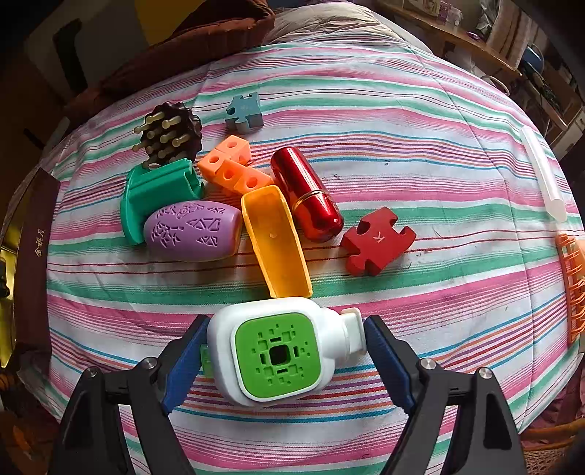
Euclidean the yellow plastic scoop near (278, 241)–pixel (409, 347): 89 millimeters
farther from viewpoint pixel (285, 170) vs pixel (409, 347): Pixel (285, 170)
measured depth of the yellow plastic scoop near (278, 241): 129 millimeters
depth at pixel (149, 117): 132 millimeters
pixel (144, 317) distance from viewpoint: 139 millimeters
